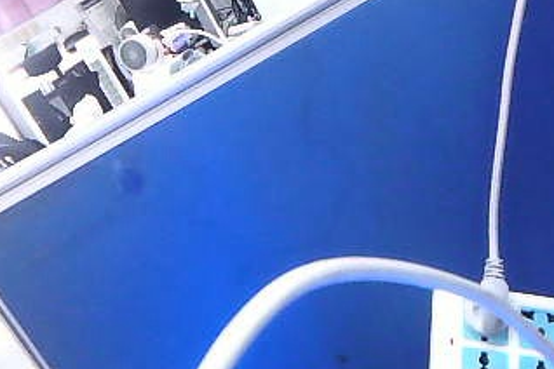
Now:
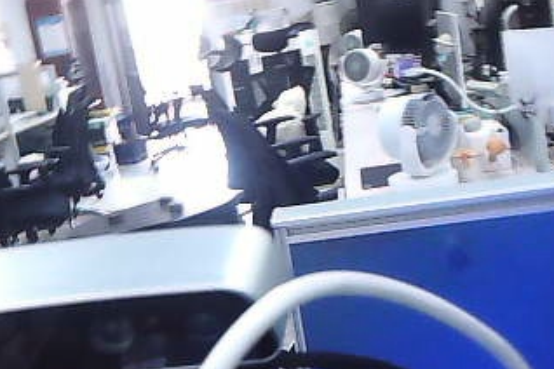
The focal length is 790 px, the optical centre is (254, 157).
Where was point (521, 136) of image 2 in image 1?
hidden
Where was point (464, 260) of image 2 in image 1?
[137, 179]
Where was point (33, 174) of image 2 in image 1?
out of view
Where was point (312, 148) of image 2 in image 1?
hidden
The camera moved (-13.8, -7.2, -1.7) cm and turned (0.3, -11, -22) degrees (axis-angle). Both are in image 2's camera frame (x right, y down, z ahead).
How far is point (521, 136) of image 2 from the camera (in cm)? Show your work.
Same point in image 1: hidden, so can't triangulate
Depth ≈ 248.7 cm
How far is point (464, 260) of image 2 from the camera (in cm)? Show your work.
Same point in image 1: (137, 179)
Lens distortion: small
Corrected for the turn = (137, 179) rotated by (-0.3, 11, 22) degrees = (285, 166)
Disparity in x = 285 − 464 = -179 px
Pixels from centre = 285 − 254 = 31 px
Depth = (focal length × move right − pixels from centre × move ahead) / disparity = (790 × (-13.8) − 31 × (-1.7)) / (-179) = (-10902 − (-52.7)) / (-179) = -10849.3 / (-179) = 60.6 cm
